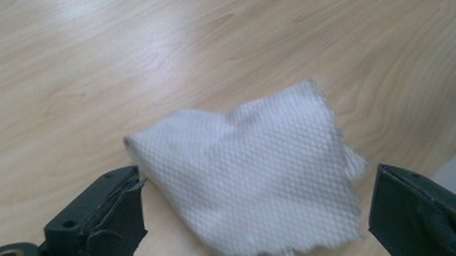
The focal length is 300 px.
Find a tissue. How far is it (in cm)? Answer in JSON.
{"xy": [252, 179], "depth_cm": 16.4}
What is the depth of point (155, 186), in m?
0.190
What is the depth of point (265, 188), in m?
0.162
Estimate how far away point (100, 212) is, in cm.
7.4
